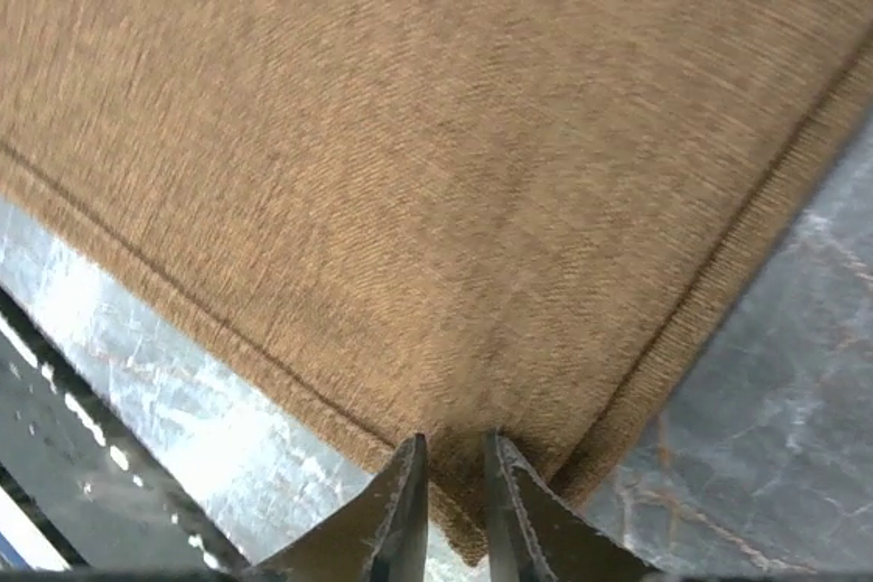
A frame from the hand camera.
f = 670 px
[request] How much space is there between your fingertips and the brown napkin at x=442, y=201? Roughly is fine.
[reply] The gap from the gripper tips to the brown napkin is around 5 centimetres.
